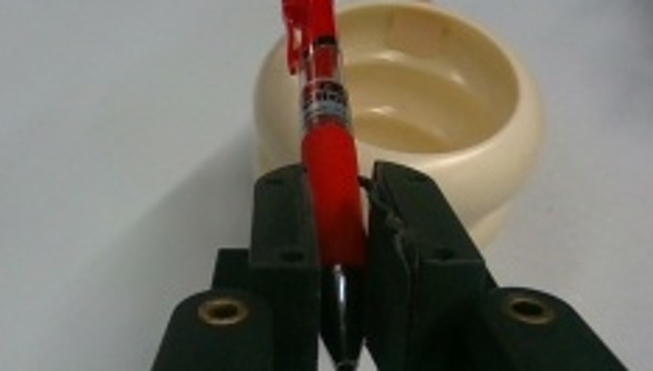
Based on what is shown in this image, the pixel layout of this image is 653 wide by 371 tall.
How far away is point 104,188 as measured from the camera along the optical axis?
29.1cm

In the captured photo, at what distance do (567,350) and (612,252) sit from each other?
255 millimetres

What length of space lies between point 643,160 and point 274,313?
31.4 centimetres

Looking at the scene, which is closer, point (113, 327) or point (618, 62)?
point (113, 327)

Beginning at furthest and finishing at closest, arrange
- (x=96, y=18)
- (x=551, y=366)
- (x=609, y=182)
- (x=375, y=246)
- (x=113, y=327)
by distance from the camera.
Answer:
1. (x=96, y=18)
2. (x=609, y=182)
3. (x=113, y=327)
4. (x=375, y=246)
5. (x=551, y=366)

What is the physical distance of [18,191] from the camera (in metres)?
0.28

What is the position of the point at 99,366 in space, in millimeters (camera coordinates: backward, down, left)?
(-237, 73, 92)

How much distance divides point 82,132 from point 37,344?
119mm

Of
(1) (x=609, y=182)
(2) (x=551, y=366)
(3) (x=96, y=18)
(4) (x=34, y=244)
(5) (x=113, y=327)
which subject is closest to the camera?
(2) (x=551, y=366)

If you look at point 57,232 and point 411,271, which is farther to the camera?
point 57,232

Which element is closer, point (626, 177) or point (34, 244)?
point (34, 244)

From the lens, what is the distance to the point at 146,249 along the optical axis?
0.27 meters

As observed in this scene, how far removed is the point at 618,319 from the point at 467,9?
0.732 ft

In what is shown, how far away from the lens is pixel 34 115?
12.41 inches

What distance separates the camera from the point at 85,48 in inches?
13.83

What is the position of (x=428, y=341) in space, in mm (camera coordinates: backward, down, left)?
(-79, 20, -13)

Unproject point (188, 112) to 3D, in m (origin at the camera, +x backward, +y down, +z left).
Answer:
(-0.327, -0.040, 0.076)

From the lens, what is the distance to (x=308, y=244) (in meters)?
0.08

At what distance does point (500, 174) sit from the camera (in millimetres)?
199

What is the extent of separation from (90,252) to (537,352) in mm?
240

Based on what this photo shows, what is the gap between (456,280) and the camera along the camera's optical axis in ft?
0.26

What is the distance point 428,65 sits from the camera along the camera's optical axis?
0.26m

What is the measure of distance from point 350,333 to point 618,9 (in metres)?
0.41
